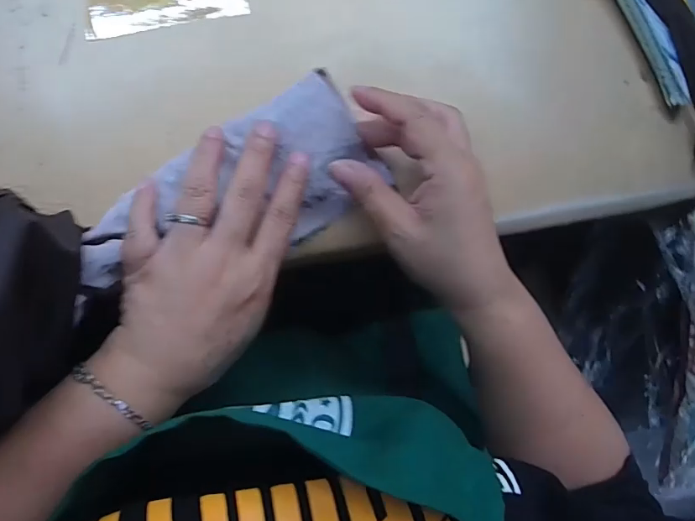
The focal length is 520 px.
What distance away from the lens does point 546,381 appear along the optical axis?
271 mm

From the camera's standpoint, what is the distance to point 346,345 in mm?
385

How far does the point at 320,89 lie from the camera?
0.279m

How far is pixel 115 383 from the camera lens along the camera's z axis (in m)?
0.231

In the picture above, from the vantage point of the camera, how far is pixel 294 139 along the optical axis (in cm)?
28.2

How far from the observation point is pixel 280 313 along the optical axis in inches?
15.04
